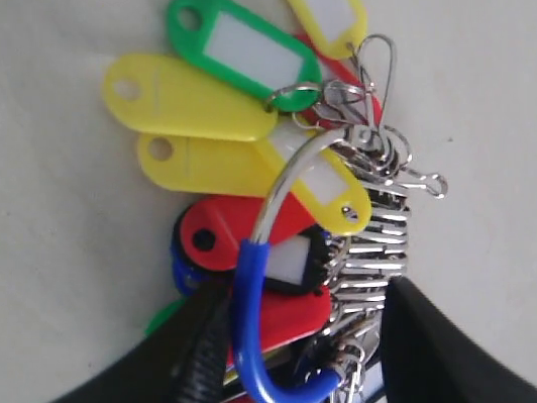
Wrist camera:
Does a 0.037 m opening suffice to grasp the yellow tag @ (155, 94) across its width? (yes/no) yes
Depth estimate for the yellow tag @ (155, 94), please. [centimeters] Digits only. 12.3
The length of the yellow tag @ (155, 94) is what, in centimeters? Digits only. 4.0
